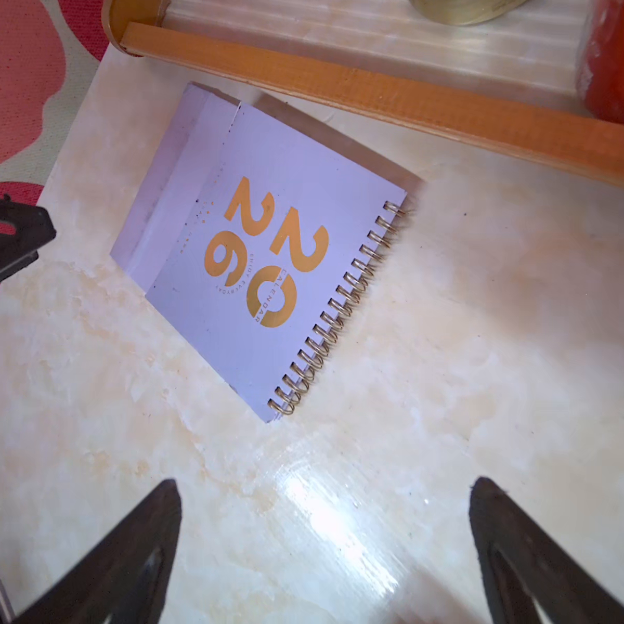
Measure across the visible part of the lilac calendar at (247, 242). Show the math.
Actual span ~ 14.9 cm
Edge pixels: (192, 346), (305, 134)
Span in the image = sqrt((305 - 192)**2 + (346 - 134)**2) = 240 px
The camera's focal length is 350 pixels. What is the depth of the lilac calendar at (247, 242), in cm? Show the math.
Depth = focal length * actual span / span in the image = 350 * 14.9 / 240 = 21.7 cm
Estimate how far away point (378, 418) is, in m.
0.197
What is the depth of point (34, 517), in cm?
31.3
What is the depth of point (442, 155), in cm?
19.5
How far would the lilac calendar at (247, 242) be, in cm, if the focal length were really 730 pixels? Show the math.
Depth = focal length * actual span / span in the image = 730 * 14.9 / 240 = 45.3 cm
